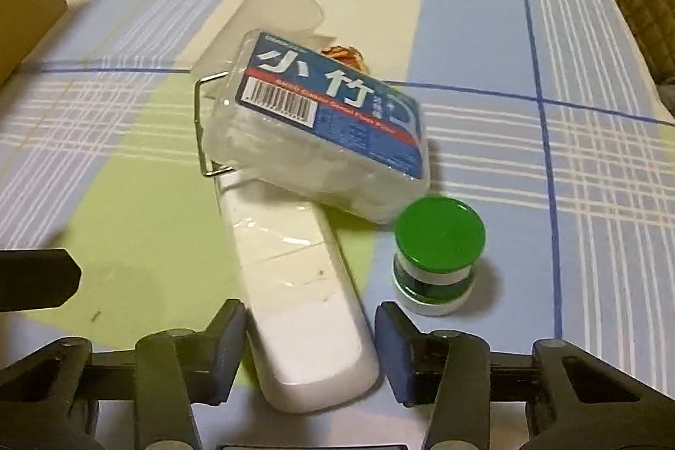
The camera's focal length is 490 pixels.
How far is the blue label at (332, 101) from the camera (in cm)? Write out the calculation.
Actual size ≈ 7.5 cm
Edge pixels: (247, 65), (421, 139)
Size in the image = √((421 - 247)² + (139 - 65)²) = 189 px
Distance = focal length × actual size / size in the image = 490 × 7.5 / 189 = 19.4 cm
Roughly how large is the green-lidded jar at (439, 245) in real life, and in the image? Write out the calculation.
Actual size ≈ 4.3 cm
Edge pixels: (437, 316), (441, 196)
Size in the image = √((441 - 437)² + (316 - 196)²) = 120 px
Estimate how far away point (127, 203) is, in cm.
22.6
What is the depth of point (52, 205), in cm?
23.1
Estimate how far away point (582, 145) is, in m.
0.219
